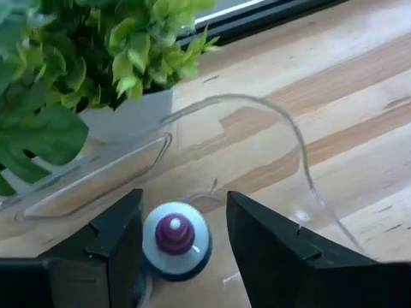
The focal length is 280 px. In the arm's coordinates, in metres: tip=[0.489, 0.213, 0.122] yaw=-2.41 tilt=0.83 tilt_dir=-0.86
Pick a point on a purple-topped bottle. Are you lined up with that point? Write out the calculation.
Purple-topped bottle: at (175, 240)
Where the gripper would land, going straight down: (190, 205)
Offset right in the picture ≈ -0.006 m
Offset up in the picture ≈ -0.013 m
Picture right, in the arm's axes = (cos(yaw), sin(yaw)) = (cos(-2.41), sin(-2.41)) = (-0.744, -0.668)
Picture up, in the arm's axes = (-sin(yaw), cos(yaw)) = (0.668, -0.744)
Move = offset right × picture right + offset up × picture up = -0.006 × (-0.744, -0.668) + (-0.013) × (0.668, -0.744) = (-0.004, 0.014) m
New position = tip + move = (0.489, 0.213) + (-0.004, 0.014) = (0.485, 0.227) m
Length of the move = √((-0.004)² + 0.014²) = 0.015 m
Lined up (within 0.02 m)? 0.015 < 0.02, so yes
